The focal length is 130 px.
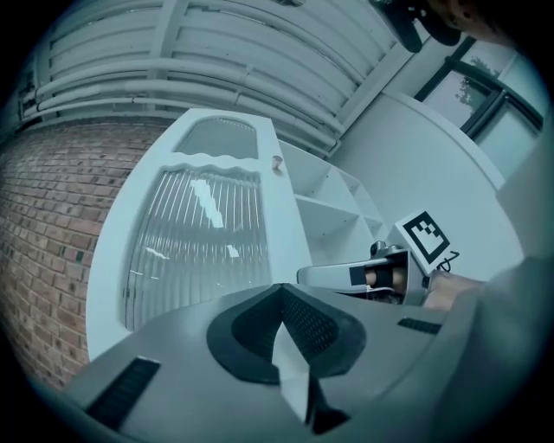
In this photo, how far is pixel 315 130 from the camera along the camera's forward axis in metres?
0.993

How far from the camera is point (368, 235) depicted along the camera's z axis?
0.453 metres

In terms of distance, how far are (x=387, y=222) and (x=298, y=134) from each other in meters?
1.055

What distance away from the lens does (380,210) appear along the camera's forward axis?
89.4cm

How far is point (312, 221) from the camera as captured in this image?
18.51 inches

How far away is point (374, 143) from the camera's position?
3.080ft

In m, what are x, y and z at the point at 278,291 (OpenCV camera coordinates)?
(-0.001, 0.056, 0.097)

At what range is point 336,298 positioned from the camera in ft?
0.246

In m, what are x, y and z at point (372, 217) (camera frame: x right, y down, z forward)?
(0.456, -0.014, 0.561)

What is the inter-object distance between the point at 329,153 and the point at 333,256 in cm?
110.9

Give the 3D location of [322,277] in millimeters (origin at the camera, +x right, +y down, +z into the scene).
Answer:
(47, 62, 131)

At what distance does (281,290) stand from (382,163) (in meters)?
1.289

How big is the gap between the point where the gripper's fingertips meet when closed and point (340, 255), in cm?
51.9

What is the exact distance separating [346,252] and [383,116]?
52.73 inches

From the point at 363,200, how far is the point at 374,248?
710 millimetres

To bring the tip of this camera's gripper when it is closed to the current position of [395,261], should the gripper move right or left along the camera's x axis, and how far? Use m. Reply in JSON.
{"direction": "right", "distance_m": 0.109}

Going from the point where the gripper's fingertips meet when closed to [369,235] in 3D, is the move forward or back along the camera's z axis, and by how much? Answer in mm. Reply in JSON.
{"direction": "forward", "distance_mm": 342}

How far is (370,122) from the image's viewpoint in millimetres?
946

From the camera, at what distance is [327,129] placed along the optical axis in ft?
3.875

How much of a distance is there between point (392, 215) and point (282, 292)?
111.1cm

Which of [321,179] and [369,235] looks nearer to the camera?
[369,235]

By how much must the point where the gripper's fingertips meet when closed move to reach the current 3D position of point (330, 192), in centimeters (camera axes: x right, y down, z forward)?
(25.4, -19.8, 53.1)

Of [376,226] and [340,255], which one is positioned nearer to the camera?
[340,255]

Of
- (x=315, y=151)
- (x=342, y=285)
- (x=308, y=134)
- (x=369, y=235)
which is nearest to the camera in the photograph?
(x=342, y=285)

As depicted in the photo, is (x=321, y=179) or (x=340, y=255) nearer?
(x=340, y=255)

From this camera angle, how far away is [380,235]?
0.618 metres

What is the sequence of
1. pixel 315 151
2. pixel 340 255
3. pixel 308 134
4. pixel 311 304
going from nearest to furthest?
1. pixel 311 304
2. pixel 340 255
3. pixel 308 134
4. pixel 315 151
